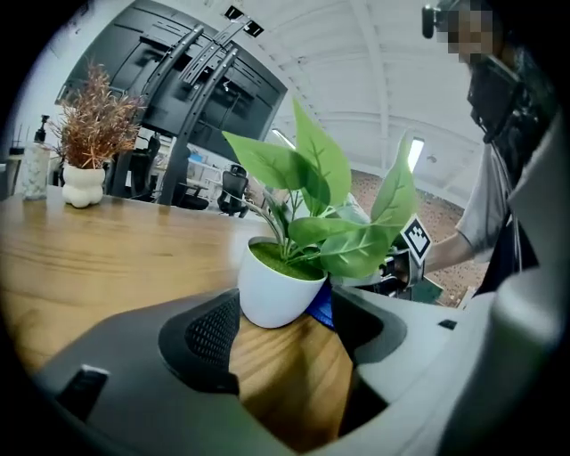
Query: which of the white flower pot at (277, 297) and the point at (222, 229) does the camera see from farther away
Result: the point at (222, 229)
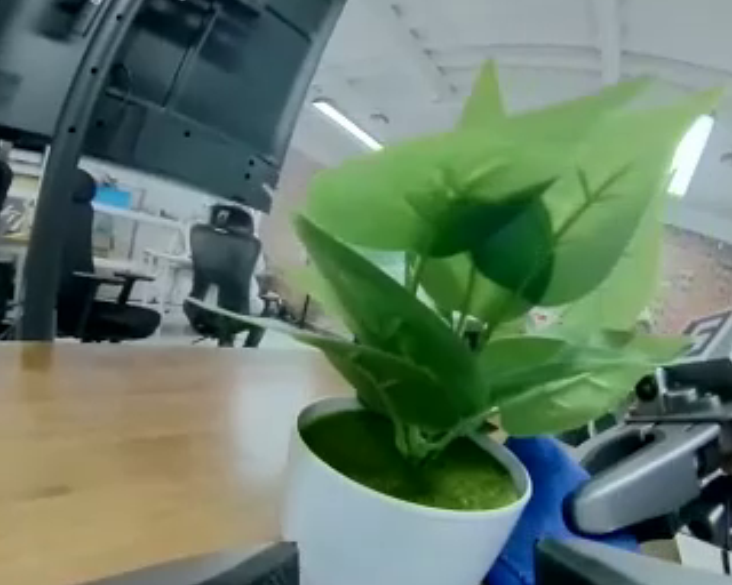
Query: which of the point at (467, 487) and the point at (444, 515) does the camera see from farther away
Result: the point at (467, 487)
